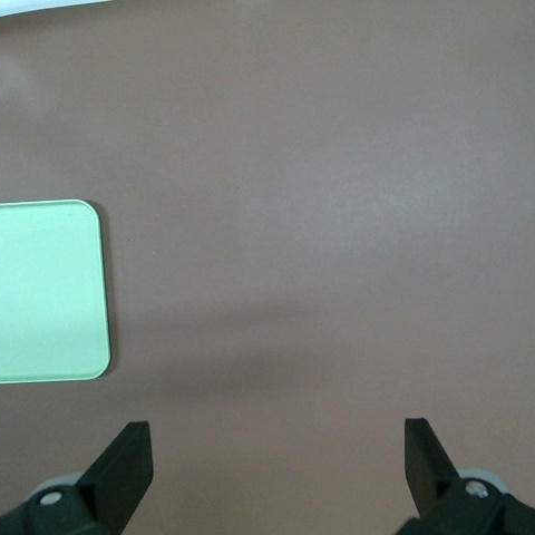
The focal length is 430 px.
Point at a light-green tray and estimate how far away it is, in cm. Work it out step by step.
Location: (28, 322)
Endpoints: (20, 203), (29, 381)
Size in pixels = sqrt((29 - 20)**2 + (381 - 203)**2) = 178 px
Real size ~ 26.7 cm
Depth = focal length * real size / size in pixels = 430 * 26.7 / 178 = 64.5 cm
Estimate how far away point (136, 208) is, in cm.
63.0
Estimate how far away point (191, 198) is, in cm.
62.8
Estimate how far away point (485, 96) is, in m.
0.608
